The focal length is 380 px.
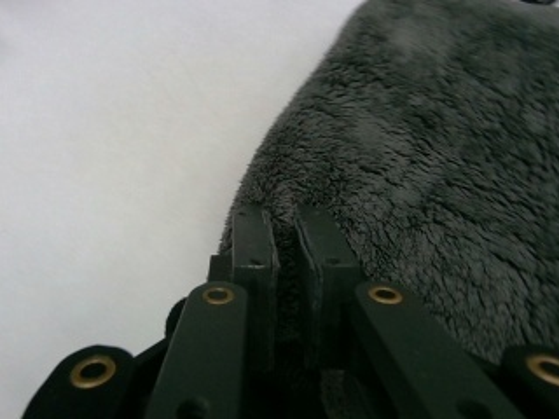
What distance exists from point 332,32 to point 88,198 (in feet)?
0.487

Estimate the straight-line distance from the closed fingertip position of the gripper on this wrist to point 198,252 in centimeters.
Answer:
4.4

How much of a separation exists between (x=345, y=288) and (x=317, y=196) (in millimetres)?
51

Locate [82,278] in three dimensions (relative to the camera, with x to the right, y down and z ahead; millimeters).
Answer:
(-76, 27, 139)

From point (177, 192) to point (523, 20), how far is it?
0.530 feet

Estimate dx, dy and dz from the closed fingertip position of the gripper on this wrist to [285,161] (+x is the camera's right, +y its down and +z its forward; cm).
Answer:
(0.4, -2.5, 1.7)

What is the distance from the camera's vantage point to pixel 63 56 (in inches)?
7.88

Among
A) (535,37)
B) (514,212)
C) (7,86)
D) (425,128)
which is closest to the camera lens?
(514,212)

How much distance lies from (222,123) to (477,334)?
12.9cm

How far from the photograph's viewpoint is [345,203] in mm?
123

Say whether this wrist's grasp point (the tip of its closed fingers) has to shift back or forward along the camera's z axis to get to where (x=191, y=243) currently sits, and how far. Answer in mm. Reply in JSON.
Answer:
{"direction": "forward", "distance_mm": 33}

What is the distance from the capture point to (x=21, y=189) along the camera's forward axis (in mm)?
159

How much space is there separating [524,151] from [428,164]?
30mm

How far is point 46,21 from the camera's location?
0.215 metres

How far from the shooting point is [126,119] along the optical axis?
6.97 inches

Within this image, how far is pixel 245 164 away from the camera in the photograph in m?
0.163

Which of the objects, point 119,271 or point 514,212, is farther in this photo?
point 119,271

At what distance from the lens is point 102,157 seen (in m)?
0.166

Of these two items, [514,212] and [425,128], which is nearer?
[514,212]

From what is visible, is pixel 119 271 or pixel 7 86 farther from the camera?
pixel 7 86

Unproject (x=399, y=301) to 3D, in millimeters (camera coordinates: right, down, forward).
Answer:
(22, 17, 72)

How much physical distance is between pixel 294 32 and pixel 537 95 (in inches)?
4.57

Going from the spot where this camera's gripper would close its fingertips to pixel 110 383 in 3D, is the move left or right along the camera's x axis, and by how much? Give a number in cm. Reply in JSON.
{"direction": "left", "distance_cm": 2.2}

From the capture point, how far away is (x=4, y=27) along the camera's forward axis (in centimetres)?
21.4

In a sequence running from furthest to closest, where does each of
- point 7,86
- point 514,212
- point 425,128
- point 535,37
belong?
point 7,86
point 535,37
point 425,128
point 514,212

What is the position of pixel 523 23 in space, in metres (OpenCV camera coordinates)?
(0.100, -0.077, 0.165)

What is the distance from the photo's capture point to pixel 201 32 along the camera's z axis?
0.676 feet
